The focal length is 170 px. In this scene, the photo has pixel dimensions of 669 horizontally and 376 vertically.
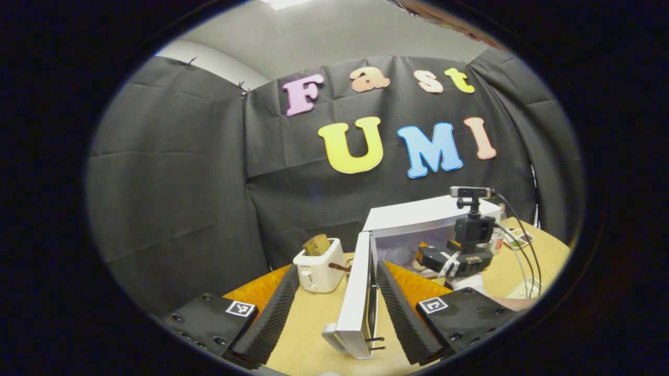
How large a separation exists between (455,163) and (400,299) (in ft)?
3.248

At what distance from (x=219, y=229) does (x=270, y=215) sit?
313 mm

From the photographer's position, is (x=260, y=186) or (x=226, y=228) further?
(x=260, y=186)

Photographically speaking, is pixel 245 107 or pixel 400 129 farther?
pixel 245 107

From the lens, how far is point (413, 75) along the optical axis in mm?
824

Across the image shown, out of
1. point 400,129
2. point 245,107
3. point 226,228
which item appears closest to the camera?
point 226,228

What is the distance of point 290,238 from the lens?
2.971ft

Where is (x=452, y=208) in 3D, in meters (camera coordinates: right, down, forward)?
(0.390, 0.066, 0.451)

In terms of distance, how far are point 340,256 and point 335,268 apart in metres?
0.181

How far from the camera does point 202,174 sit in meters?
0.627

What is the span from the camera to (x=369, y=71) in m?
0.901

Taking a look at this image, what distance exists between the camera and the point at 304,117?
3.106 ft

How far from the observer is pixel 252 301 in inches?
2.89

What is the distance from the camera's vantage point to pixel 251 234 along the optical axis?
0.825m

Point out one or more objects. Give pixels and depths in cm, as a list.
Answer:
- open microwave door (358, 297): 19.4 cm

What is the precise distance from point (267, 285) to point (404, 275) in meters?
0.106

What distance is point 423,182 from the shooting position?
0.815m

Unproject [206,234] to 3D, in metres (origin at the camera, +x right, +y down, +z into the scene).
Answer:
(-0.594, 0.233, 0.583)
